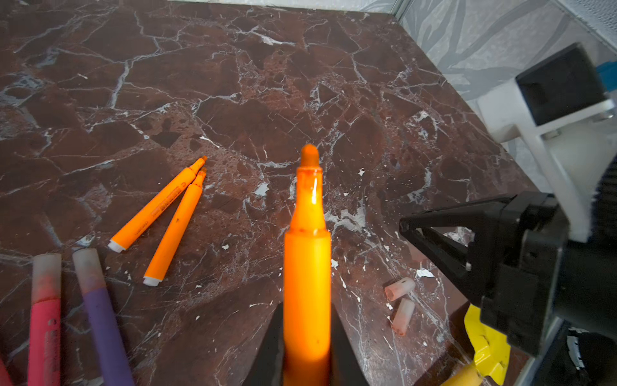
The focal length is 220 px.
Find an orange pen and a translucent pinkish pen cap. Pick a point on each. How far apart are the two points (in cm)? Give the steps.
Orange pen: at (307, 294), depth ≈ 6.5 cm
Translucent pinkish pen cap: at (88, 271), depth ≈ 18.3 cm
Offset in the image plane ≈ 18.8 cm
Depth offset = 18.3 − 6.5 = 11.8 cm
Distance = √(offset in the image plane² + depth offset²) = √(18.8² + 11.8²) = 22.2 cm
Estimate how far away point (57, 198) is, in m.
0.208
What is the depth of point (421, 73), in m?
0.530
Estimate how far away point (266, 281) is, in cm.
23.3
